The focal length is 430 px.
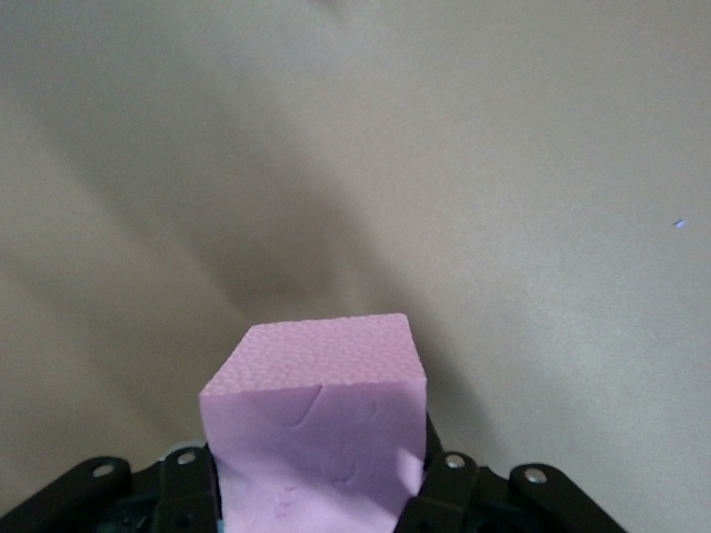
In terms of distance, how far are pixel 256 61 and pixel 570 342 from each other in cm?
25.3

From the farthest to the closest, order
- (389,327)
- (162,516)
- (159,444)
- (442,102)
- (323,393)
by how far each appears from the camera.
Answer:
(159,444)
(442,102)
(389,327)
(323,393)
(162,516)

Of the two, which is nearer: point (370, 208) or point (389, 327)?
point (389, 327)

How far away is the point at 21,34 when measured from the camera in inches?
9.57

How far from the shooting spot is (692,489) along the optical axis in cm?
29.4

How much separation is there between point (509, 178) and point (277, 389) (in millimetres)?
193

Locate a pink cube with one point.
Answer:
[316,439]

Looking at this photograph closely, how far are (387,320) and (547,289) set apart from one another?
149 mm

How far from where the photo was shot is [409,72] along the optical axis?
0.235 metres

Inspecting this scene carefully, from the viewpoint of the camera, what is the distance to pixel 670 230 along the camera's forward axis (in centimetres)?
24.9

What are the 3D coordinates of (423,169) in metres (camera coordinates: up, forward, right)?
(0.059, 0.249, 0.037)

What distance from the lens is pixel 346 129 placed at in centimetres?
24.5

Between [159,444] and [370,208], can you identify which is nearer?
[370,208]

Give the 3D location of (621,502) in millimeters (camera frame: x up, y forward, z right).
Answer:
(-163, 301, 185)

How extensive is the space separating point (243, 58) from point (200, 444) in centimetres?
20.4

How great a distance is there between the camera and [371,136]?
24.5 cm

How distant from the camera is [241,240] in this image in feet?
0.877

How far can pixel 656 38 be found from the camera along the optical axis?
0.223 m
